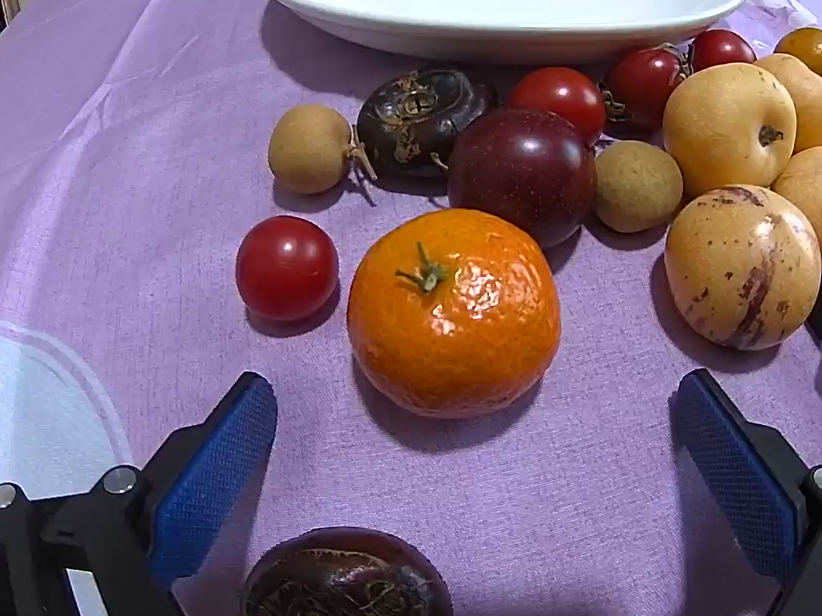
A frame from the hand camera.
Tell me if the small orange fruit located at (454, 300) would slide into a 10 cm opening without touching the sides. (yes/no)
Yes
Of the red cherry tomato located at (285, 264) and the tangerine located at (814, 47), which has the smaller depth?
The red cherry tomato
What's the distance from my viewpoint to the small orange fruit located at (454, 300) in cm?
Approx. 8.8 cm
